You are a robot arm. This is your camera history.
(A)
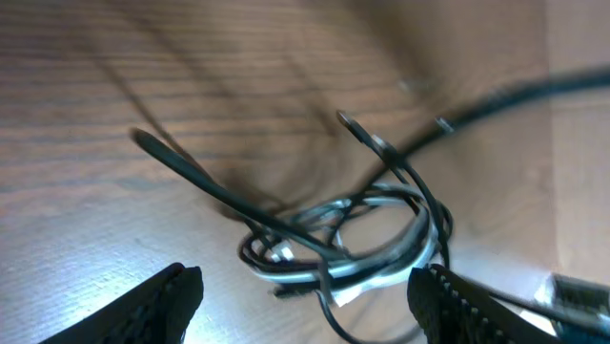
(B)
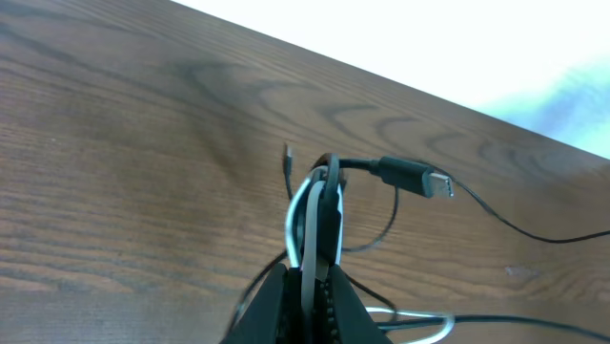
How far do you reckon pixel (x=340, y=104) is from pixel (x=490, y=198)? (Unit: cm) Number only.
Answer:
33.0
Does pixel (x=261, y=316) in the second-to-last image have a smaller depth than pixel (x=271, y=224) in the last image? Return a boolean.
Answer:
True
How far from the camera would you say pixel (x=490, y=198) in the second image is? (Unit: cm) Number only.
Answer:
55.9
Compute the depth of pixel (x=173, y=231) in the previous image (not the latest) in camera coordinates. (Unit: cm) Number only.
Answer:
22.7
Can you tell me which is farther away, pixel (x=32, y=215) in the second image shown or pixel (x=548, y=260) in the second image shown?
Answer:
pixel (x=548, y=260) in the second image shown
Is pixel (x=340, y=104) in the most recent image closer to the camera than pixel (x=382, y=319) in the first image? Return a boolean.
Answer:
False
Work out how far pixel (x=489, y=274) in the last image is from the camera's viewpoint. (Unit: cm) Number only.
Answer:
49.9
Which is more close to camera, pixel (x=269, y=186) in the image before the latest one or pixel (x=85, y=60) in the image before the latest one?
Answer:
pixel (x=85, y=60) in the image before the latest one
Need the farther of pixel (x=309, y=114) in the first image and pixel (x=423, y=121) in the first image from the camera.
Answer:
pixel (x=423, y=121) in the first image
